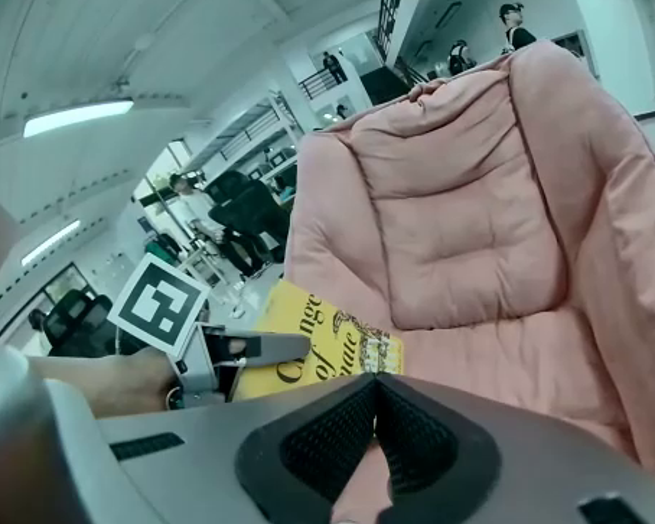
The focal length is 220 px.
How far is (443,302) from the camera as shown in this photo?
37.6 cm

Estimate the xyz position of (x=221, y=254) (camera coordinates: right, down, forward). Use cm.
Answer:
(-141.6, -9.8, 288.1)

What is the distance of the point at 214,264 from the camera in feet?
11.729

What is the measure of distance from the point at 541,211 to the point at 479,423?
16.36 inches

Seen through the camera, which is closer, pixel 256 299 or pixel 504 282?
pixel 504 282

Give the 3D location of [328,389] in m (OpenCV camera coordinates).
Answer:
(-0.001, 0.054, 0.086)

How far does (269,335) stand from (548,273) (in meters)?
0.437

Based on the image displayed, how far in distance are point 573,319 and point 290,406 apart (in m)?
0.412

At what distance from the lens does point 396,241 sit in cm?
43.9

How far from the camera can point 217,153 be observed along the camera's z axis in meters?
3.080

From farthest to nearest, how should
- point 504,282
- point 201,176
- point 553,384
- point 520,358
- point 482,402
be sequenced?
point 201,176 > point 504,282 > point 520,358 > point 553,384 > point 482,402

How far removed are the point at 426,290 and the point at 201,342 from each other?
37.7 centimetres

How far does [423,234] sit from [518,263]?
0.634ft

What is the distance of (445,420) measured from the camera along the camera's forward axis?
0.053 meters

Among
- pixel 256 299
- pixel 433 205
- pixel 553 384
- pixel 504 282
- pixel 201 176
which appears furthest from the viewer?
pixel 201 176

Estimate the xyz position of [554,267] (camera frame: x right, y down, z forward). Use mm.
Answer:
(380, 8, 245)

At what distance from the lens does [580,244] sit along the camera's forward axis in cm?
20.4

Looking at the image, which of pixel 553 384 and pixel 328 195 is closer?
pixel 553 384

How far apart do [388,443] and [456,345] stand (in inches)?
13.14

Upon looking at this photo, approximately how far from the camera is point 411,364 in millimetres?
353

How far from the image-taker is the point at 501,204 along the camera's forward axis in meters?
0.315

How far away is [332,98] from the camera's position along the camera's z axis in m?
4.087

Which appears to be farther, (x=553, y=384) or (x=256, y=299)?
(x=256, y=299)
